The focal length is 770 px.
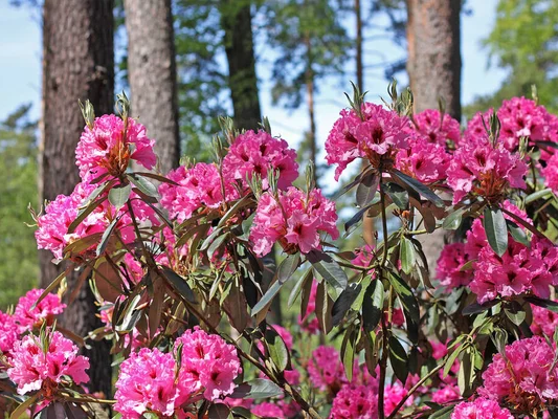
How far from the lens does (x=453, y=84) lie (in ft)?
15.5

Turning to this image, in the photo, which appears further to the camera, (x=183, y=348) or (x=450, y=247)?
(x=450, y=247)

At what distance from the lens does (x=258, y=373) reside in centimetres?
325

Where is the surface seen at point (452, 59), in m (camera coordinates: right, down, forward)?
(1.07, -0.93, 4.75)

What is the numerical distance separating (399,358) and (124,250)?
0.88 m

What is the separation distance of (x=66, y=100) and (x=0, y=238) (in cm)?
2271

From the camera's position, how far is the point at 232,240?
2250mm

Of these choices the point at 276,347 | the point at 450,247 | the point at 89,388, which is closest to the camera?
the point at 276,347

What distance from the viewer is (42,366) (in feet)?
6.58

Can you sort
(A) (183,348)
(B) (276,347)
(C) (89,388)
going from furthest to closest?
1. (C) (89,388)
2. (B) (276,347)
3. (A) (183,348)

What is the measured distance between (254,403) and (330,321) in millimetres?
2685

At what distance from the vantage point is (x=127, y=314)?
2228mm

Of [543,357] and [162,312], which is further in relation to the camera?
[162,312]

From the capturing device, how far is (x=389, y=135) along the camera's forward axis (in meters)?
1.90

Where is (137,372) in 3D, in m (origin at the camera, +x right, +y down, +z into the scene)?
(-0.34, 0.39, 1.87)

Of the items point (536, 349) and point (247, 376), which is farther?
point (247, 376)

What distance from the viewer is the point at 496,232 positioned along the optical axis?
6.68 ft

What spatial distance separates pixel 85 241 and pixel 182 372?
464 mm

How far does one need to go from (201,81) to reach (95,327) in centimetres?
941

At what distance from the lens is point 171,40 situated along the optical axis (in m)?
5.27

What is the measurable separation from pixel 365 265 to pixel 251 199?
591 mm

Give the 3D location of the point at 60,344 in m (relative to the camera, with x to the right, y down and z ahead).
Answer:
(-0.58, 0.36, 2.08)

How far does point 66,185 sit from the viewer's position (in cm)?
432
